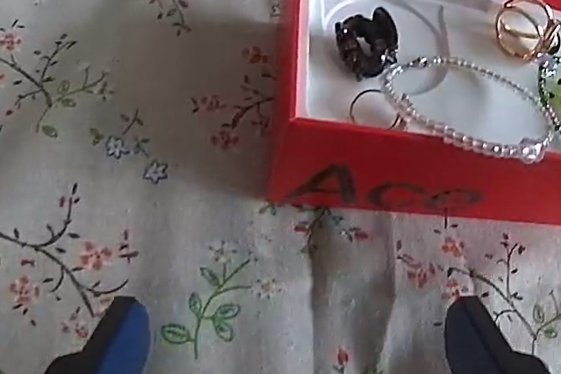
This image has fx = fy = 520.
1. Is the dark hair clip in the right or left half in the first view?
Right
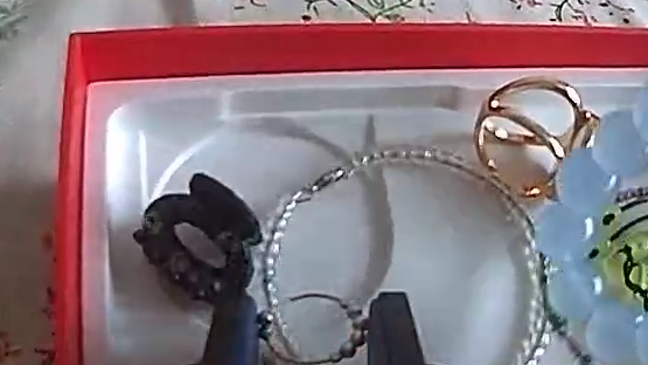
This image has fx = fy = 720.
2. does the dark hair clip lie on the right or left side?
Left
